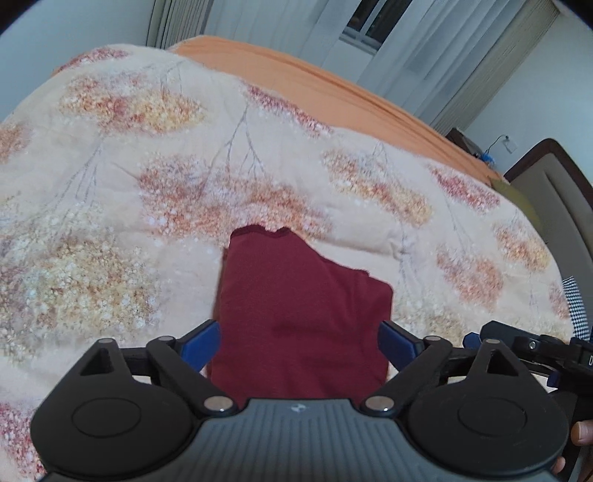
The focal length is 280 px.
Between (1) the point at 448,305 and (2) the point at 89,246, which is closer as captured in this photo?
(2) the point at 89,246

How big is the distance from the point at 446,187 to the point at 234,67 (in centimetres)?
85.5

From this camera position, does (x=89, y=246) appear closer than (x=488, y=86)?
Yes

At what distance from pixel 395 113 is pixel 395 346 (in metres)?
1.363

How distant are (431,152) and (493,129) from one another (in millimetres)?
1542

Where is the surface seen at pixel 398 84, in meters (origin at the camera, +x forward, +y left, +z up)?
(2.060, -0.917, 1.596)

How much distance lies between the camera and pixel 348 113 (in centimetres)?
95.4

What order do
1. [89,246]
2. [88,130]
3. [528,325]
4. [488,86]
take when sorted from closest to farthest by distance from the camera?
[89,246]
[88,130]
[528,325]
[488,86]

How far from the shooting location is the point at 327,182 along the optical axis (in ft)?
1.612

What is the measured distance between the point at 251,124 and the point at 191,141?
0.426 feet

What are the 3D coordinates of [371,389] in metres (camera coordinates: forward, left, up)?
(0.280, -0.083, -0.152)

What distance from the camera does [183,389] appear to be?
6.4cm

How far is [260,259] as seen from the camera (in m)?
0.310

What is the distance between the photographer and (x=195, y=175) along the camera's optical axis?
0.381 meters

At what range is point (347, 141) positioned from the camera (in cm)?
56.3

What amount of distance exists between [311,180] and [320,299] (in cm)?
24.1

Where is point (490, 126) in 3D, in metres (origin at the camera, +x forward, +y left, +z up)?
(1.903, -1.793, 1.219)

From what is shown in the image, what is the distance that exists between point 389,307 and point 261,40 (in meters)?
2.470

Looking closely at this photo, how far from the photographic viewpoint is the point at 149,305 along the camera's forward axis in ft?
0.900

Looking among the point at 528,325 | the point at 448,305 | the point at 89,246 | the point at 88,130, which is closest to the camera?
the point at 89,246

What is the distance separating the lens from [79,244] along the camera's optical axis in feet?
0.841

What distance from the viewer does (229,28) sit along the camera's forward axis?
67.45 inches
